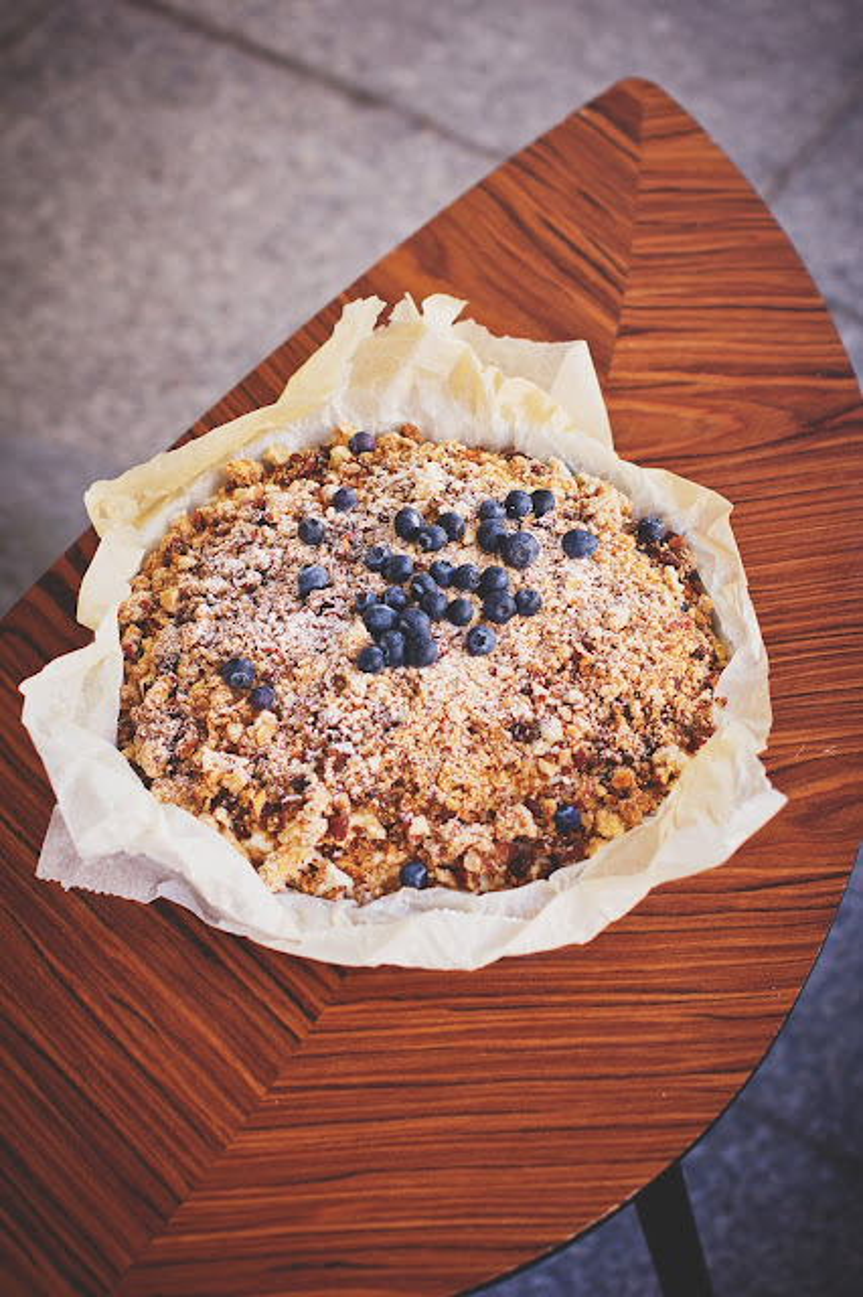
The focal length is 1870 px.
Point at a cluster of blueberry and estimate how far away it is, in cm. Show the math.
Location: (442, 576)
Edges: (357, 657), (554, 501)
Size in the image = sqrt((554 - 357)^2 + (657 - 501)^2) = 251 px
True size: about 10.7 cm
Distance = focal length * true size / size in the image = 1870 * 10.7 / 251 = 79.7 cm
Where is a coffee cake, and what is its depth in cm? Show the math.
Location: (416, 663)
Edges: (130, 669), (720, 663)
Size in the image = sqrt((720 - 130)^2 + (669 - 663)^2) = 590 px
True size: about 24.9 cm
Distance = focal length * true size / size in the image = 1870 * 24.9 / 590 = 78.9 cm
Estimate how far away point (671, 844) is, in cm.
74.1
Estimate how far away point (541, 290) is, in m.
0.928
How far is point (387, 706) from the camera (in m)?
0.781
